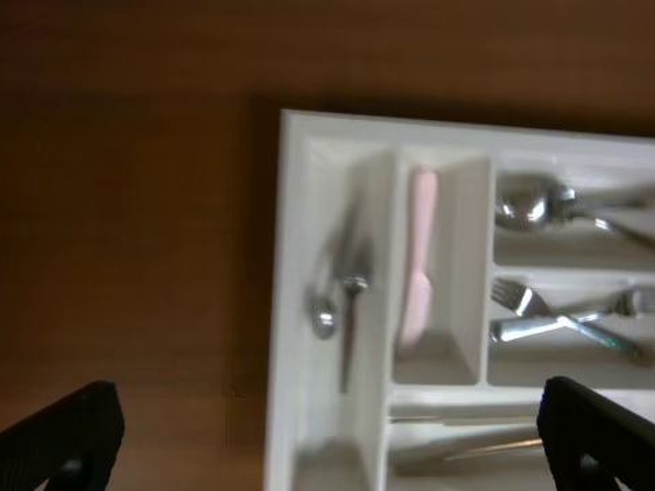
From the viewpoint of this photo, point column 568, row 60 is 16.5 inches away.
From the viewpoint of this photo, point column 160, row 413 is 15.4 inches away.
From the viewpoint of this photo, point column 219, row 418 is 15.5 inches away.
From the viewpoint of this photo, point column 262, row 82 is 15.7 inches away.
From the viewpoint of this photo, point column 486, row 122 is 16.3 inches away.
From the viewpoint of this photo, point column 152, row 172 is 15.4 inches away.
